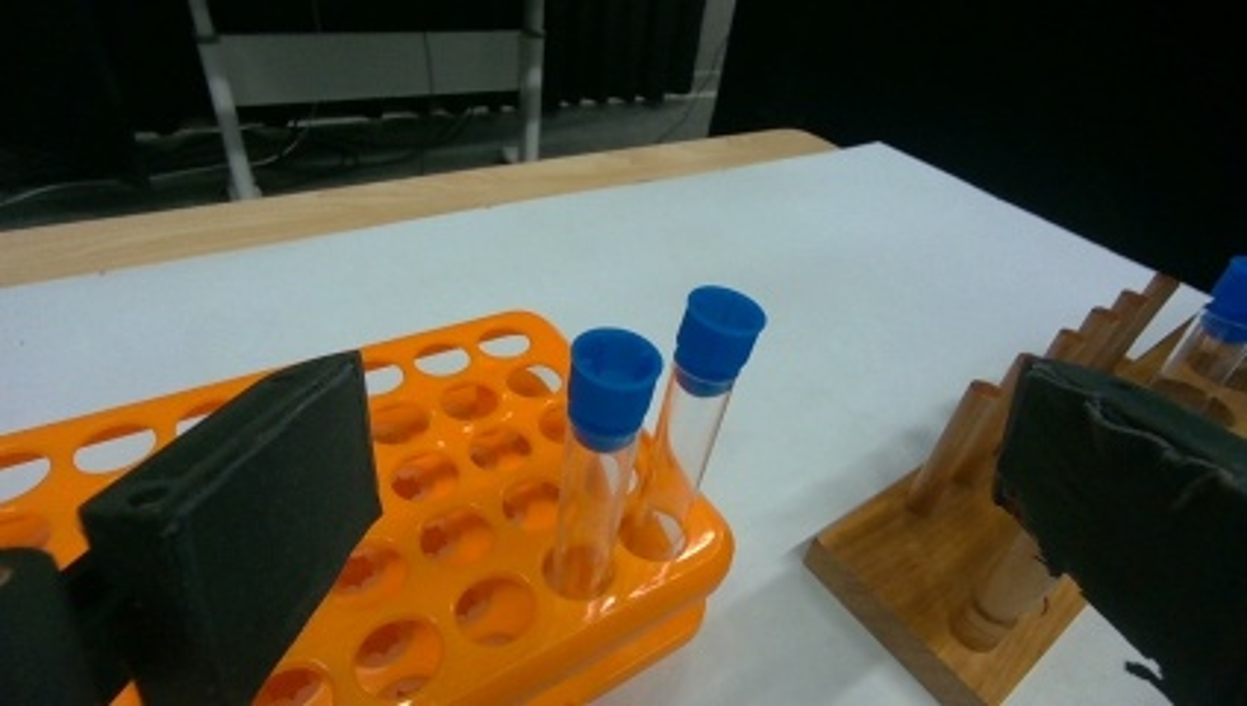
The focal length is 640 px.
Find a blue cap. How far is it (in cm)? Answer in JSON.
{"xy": [616, 360], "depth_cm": 11.3}
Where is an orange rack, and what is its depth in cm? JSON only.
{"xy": [442, 625], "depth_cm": 14.1}
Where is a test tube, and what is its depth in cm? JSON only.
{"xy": [724, 319], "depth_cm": 12.7}
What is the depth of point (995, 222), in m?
0.49
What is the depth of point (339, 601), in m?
0.14
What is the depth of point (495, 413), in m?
0.20
